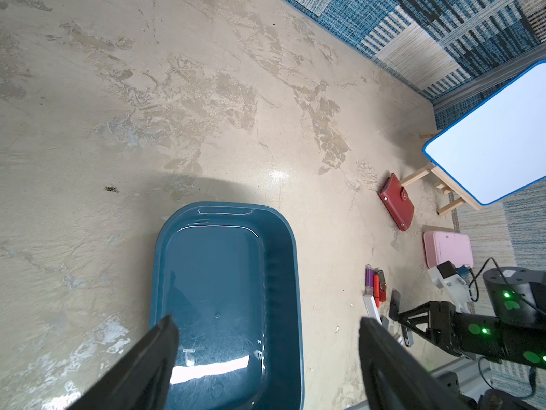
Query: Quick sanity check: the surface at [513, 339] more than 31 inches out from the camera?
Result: No
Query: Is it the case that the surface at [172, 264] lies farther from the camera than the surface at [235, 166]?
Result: No
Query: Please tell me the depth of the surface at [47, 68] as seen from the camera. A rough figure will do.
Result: The surface at [47, 68] sits about 10 inches away.
